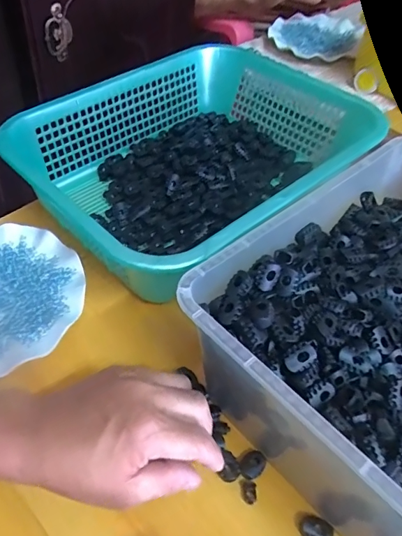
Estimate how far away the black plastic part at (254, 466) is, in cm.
35.1
